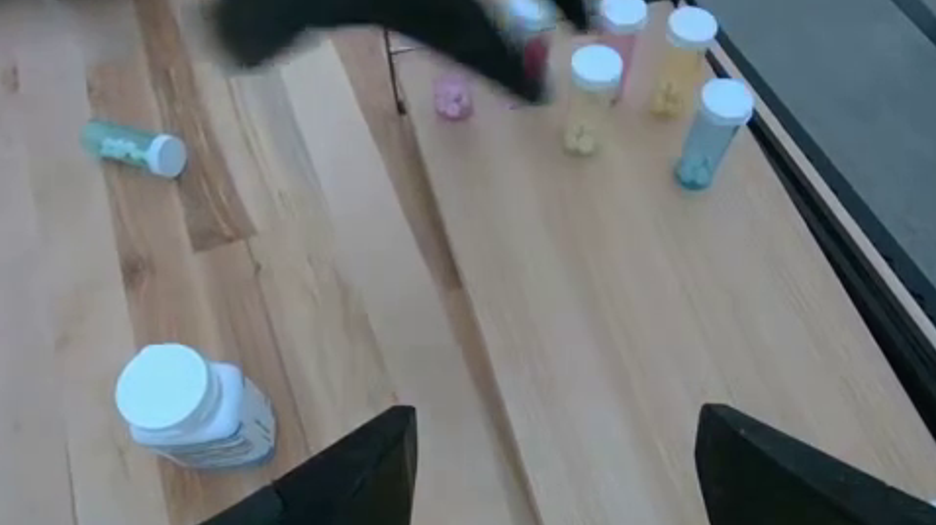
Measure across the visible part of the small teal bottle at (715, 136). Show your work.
Real size ≈ 6.3 cm
Edge pixels: (698, 188), (734, 81)
Size in the image = sqrt((734 - 698)^2 + (188 - 81)^2) = 113 px
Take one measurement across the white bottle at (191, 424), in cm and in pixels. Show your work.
Real size ≈ 5.1 cm
Edge pixels: (177, 460), (217, 362)
Size in the image = sqrt((217 - 177)^2 + (460 - 362)^2) = 106 px
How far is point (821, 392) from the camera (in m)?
0.318
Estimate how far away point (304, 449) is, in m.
0.346
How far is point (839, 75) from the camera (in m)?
1.598
